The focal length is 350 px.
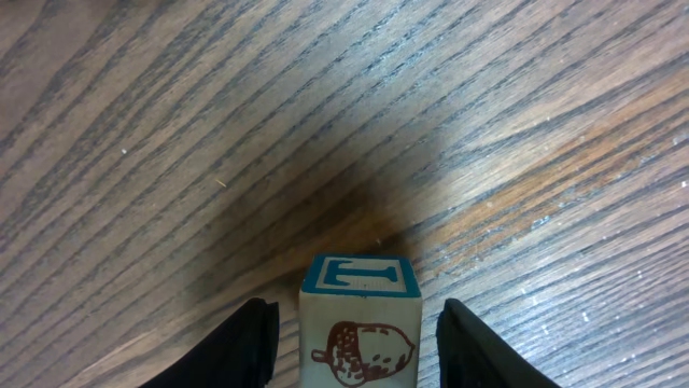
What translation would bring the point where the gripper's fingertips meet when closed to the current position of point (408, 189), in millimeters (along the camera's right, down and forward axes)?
(20, -35, 13)

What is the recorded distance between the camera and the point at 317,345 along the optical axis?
85 mm

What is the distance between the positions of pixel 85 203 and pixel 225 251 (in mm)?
50

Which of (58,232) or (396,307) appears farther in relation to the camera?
(58,232)

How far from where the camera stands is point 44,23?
10.8 centimetres

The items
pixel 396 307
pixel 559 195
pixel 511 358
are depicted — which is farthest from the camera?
pixel 559 195

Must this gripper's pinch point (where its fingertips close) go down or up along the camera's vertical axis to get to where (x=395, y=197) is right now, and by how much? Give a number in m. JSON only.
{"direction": "up", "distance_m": 0.033}

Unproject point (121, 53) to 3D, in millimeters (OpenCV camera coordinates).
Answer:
(-70, -44, 107)

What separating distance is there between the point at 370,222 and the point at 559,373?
8.1 cm

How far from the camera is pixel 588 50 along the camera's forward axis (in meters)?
0.099

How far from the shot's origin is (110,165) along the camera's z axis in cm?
11.3

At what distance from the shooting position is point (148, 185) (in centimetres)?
11.3

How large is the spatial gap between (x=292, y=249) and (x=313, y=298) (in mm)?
32

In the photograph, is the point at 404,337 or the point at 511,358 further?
the point at 404,337

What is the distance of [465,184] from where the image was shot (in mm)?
107

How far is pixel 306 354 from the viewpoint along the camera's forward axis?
0.281 ft

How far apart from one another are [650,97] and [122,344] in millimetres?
187

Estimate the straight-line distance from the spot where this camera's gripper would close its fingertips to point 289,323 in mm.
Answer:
31

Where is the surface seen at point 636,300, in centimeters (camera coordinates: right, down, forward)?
(9.2, 3.3, 10.9)

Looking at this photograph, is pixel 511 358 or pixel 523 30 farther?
pixel 523 30

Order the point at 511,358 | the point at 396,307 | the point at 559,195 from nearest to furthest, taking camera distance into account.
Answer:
the point at 511,358, the point at 396,307, the point at 559,195

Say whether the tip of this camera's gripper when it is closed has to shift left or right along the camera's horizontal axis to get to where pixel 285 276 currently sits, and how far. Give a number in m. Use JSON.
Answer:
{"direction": "left", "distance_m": 0.019}

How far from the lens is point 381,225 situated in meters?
0.110

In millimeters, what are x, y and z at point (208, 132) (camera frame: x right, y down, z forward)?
(-43, -20, 109)

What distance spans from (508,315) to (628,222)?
0.150ft

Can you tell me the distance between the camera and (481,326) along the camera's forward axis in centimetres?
7.5

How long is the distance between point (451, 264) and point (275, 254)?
5.7 cm
